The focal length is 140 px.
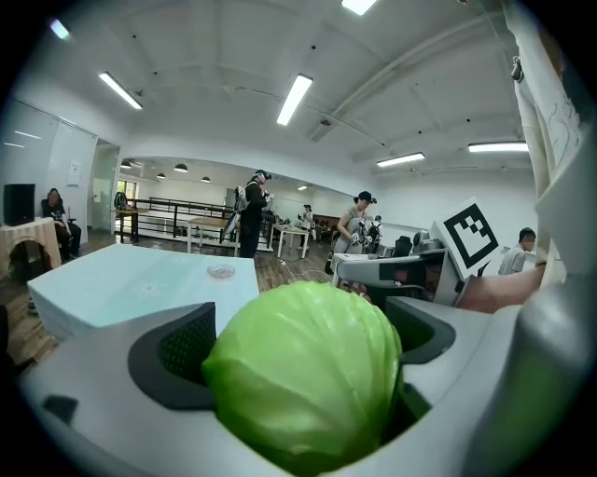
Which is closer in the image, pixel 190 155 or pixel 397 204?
pixel 190 155

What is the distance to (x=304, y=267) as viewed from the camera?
3.109 meters

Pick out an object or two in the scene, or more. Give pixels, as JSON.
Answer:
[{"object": "cabbage", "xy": [303, 368]}]

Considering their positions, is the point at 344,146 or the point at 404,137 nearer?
the point at 404,137

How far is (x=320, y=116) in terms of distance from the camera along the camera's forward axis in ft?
8.682

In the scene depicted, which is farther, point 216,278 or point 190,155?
point 190,155

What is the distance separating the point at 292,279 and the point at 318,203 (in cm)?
436.0

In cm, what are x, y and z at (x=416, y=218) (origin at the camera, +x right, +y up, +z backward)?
(339.6, 56.8, -341.3)

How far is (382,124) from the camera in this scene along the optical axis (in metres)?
2.234

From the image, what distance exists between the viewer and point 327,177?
3901 mm

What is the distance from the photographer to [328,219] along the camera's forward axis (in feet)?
20.493

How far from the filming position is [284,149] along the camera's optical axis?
130.19 inches

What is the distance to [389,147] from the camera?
289.0 centimetres

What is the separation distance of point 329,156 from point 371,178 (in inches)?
72.01

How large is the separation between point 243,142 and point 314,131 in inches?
69.79

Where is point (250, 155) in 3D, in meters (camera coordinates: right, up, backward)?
(-1.213, 2.028, -3.049)

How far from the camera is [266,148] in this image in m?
3.141

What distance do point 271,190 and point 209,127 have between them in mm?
3196
